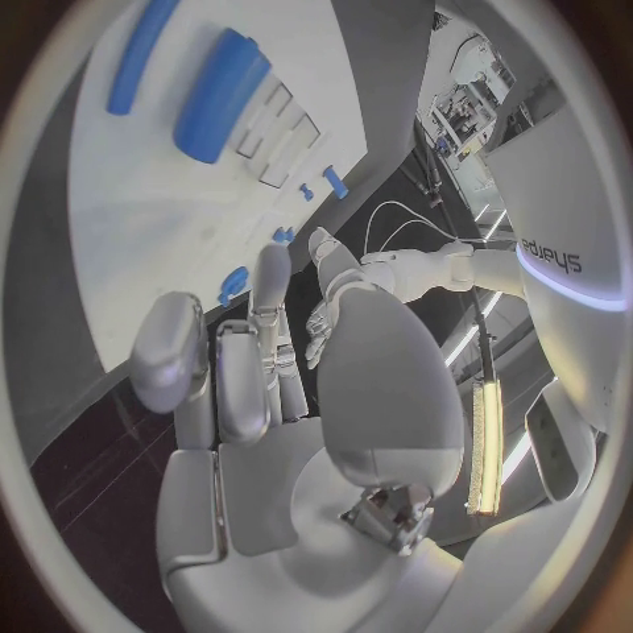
How far off is the board at x=172, y=224 from whoever took this picture (mm)? Roughly is fine. Return JSON.
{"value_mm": 121}
Q: distance between pixel x=263, y=193 and the board at x=172, y=224 (mm)? Roughly is fine. Return JSON.
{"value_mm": 110}
Depth check: is pixel x=282, y=158 in front of pixel x=243, y=154 from the camera's point of view? Return JSON.
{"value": false}
How far is pixel x=263, y=193 from me, looking through this camera (mm)? Roughly is fine. Return JSON.
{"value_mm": 191}
Checking: how far is pixel x=380, y=272 from my camera right now (mm)? Roughly is fine. Return JSON.
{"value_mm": 356}
What's the camera's distance to pixel x=183, y=206 (mm)? Roughly is fine. Return JSON.
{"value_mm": 119}
